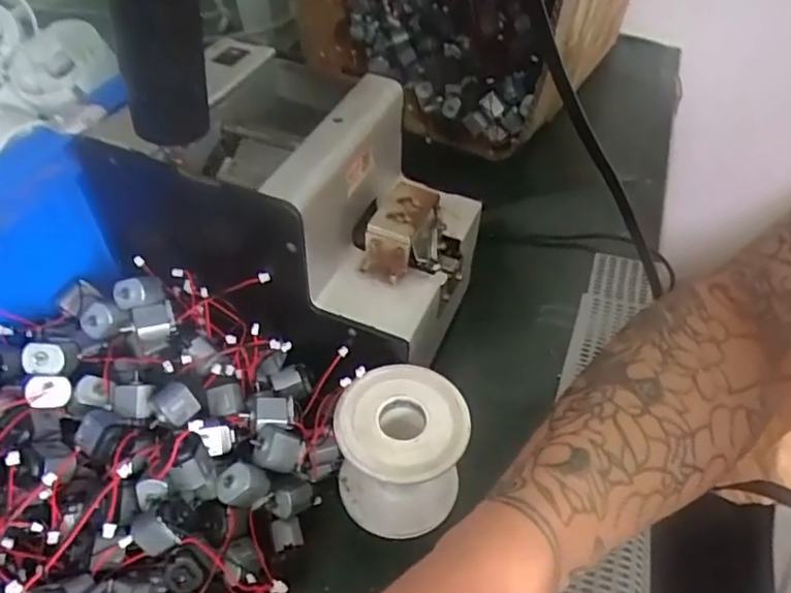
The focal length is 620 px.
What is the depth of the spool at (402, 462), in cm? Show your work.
Edge pixels: (402, 364), (402, 539)
Actual span: about 8.9 cm
Span in pixels = 539 - 364 = 175 px
Distance = focal length * actual span / span in pixels = 620 * 8.9 / 175 = 31.5 cm
